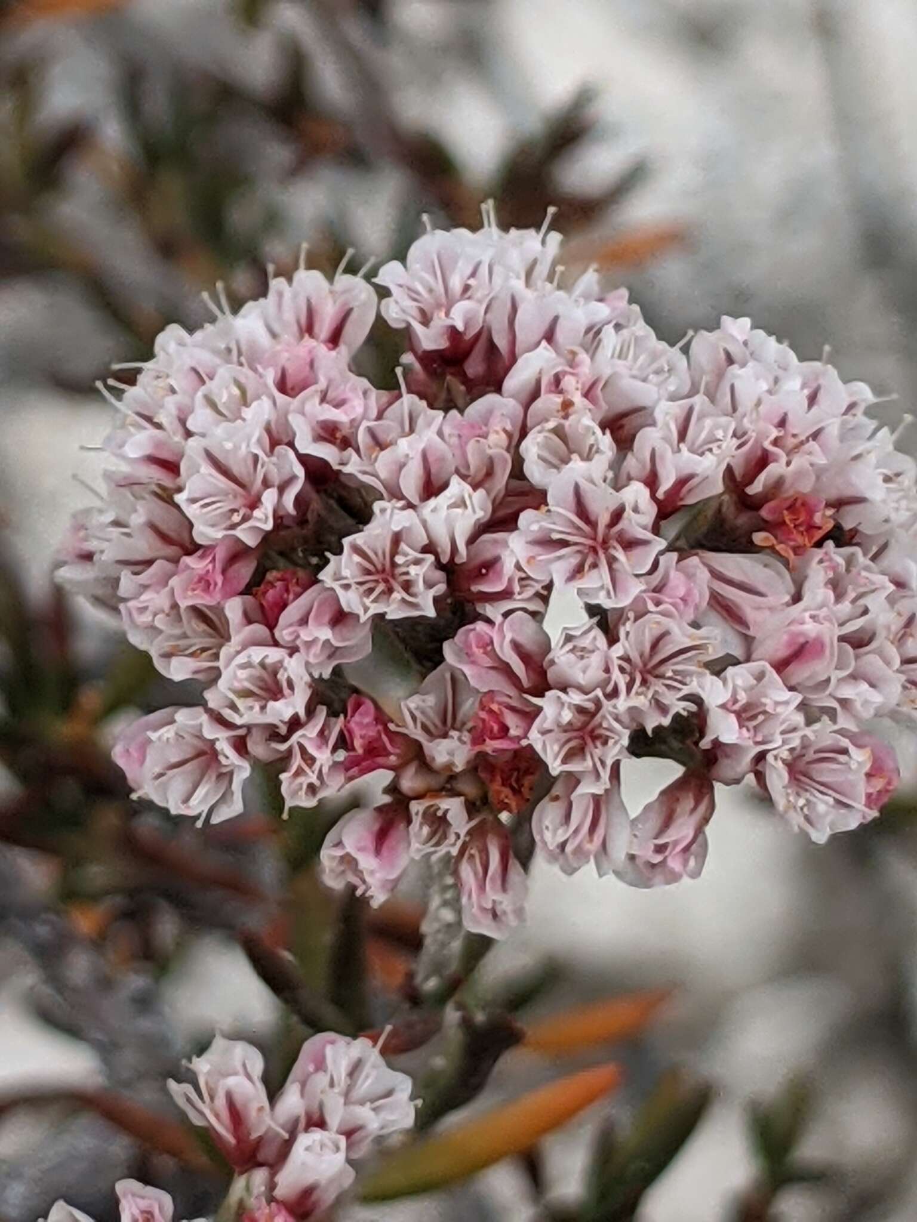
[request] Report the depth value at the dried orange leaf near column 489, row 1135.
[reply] approx. 6.8 centimetres
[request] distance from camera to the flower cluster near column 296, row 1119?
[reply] approx. 5.7 centimetres
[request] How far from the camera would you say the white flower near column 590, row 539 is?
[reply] approx. 5.4 centimetres
